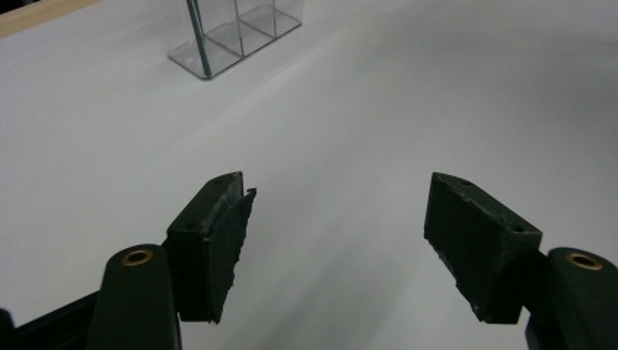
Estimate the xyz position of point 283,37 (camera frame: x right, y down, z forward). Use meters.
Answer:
(-0.025, -0.135, 0.308)

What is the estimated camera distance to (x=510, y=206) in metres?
0.204

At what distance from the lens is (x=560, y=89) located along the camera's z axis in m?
0.274

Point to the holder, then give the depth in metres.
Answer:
(233, 40), 0.263 metres

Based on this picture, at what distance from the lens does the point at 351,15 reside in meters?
0.336

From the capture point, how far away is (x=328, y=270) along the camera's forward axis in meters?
0.176

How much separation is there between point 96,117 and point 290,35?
0.608 feet

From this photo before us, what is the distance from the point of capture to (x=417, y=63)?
29.0 centimetres

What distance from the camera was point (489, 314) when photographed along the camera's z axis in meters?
0.073

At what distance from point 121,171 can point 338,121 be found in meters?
0.157

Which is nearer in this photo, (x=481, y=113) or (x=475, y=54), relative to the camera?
(x=481, y=113)

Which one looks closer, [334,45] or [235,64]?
[235,64]

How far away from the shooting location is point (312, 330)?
0.518 ft

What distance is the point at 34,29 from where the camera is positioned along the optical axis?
0.999ft

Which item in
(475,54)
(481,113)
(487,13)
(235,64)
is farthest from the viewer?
(487,13)

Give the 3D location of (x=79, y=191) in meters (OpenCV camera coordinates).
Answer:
(-0.148, 0.011, 0.202)

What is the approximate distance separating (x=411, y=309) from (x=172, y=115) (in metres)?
0.211
